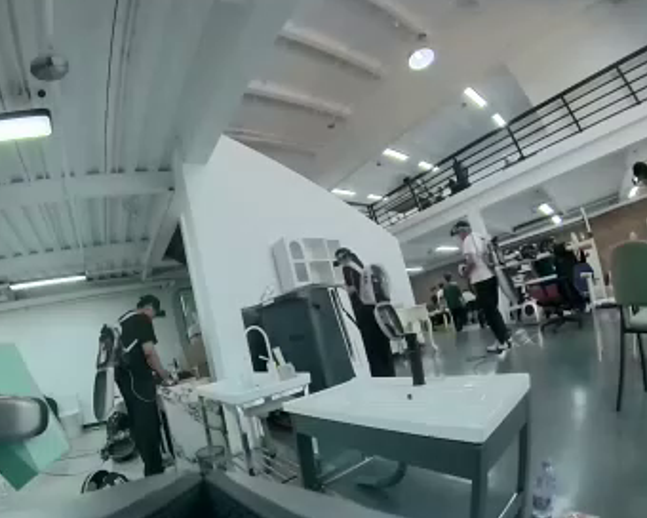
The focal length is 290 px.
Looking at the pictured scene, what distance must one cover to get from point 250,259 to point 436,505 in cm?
299.0

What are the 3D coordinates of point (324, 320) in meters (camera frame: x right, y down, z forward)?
(0.017, 0.425, 2.039)

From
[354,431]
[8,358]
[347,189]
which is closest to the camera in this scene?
[8,358]

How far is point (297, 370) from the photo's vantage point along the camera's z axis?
2.013 metres

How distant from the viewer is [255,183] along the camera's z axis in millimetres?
3850

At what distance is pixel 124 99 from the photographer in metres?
1.678

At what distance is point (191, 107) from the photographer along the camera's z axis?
1.932 meters

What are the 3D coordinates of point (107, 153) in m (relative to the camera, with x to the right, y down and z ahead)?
(-1.724, -1.033, 2.018)

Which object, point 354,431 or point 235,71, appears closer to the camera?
point 354,431

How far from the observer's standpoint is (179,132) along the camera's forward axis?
85.63 inches

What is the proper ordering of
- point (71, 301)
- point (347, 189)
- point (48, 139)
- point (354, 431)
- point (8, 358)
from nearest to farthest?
1. point (8, 358)
2. point (354, 431)
3. point (48, 139)
4. point (71, 301)
5. point (347, 189)

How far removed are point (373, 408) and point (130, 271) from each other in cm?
468.6

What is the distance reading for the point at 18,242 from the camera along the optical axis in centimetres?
228.0

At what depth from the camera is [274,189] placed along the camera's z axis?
158.28 inches

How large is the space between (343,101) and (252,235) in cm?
558.0

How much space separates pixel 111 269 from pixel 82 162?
8.263 feet

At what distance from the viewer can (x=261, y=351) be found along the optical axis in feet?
7.116

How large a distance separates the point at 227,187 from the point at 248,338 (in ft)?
7.047

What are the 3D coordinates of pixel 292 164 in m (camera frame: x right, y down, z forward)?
(-0.774, -2.629, 8.256)

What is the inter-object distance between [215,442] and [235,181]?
306.4cm

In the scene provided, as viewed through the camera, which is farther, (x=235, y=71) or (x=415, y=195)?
(x=415, y=195)

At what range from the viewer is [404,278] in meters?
5.203

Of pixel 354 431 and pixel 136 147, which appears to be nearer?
pixel 354 431
